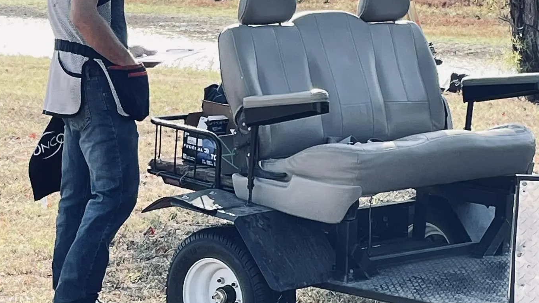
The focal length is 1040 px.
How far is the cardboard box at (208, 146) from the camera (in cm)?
516.8
